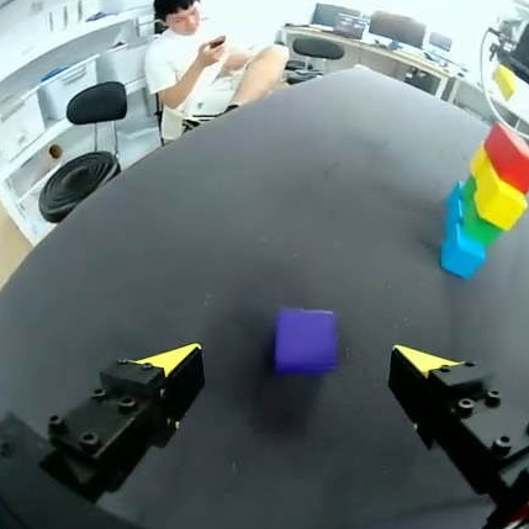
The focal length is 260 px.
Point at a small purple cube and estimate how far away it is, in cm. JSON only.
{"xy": [306, 348], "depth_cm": 12.4}
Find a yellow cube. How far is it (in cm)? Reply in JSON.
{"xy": [501, 202], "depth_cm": 14.0}
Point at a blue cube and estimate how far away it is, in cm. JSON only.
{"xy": [463, 254], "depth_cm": 18.2}
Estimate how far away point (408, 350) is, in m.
0.093
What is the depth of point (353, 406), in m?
0.132
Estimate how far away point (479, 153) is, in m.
0.191
